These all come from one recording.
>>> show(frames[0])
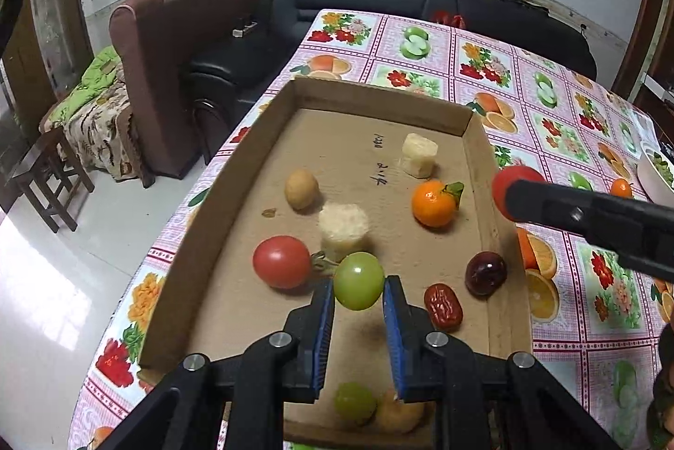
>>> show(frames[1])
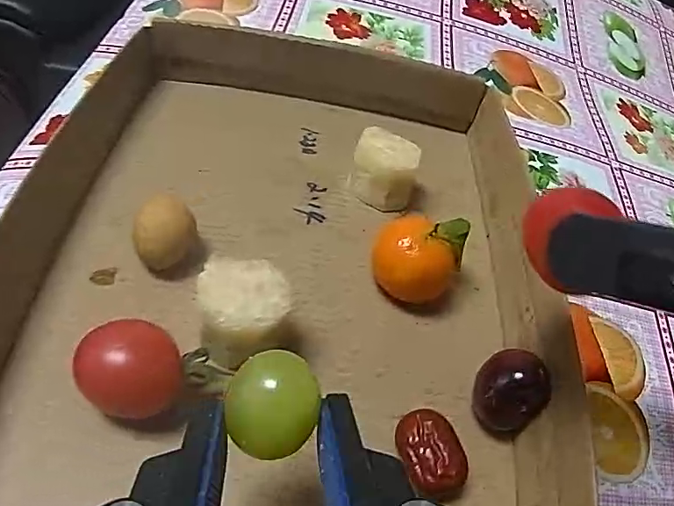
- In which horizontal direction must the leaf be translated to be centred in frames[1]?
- Left
